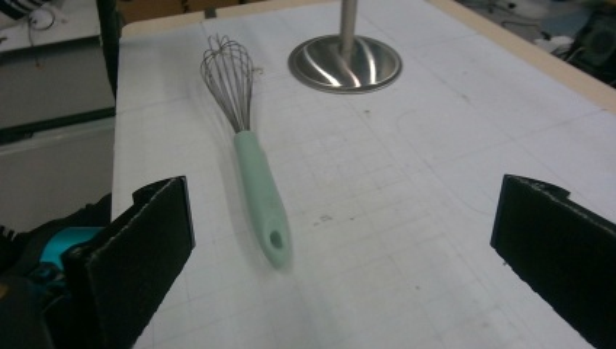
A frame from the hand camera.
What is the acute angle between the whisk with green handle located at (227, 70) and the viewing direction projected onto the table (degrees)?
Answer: 14 deg
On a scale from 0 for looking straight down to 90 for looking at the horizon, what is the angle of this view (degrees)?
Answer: 42 deg
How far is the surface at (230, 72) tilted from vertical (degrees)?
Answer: 90 deg
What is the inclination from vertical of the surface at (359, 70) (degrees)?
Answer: 82 deg
